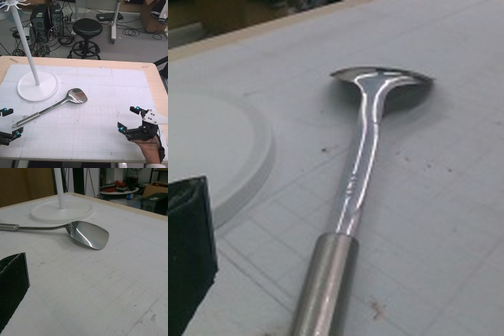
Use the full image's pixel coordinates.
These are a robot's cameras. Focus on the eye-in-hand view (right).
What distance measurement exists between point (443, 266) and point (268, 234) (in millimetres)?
95

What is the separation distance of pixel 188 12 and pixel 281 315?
8.924 feet

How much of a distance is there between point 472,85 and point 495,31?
0.177 meters

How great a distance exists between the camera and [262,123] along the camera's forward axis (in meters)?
0.312

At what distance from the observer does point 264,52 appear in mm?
463

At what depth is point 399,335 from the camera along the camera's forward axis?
0.174 metres

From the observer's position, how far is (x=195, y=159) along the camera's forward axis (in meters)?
0.276

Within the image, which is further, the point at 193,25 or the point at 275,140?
the point at 193,25

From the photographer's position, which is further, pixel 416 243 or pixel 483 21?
pixel 483 21

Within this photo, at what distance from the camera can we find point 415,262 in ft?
0.678

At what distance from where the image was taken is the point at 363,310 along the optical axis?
0.185 m

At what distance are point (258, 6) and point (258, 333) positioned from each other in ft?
7.214

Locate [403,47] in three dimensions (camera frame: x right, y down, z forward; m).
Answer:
(0.078, -0.139, 0.469)

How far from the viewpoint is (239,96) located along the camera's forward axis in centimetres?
34.6

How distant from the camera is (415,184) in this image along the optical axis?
0.852 ft

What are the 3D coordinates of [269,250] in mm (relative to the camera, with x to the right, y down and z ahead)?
(-34, 43, 218)

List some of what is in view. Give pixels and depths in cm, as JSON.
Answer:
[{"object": "handle", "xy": [314, 323], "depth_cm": 18.0}]

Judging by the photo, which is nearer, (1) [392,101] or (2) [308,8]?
(1) [392,101]
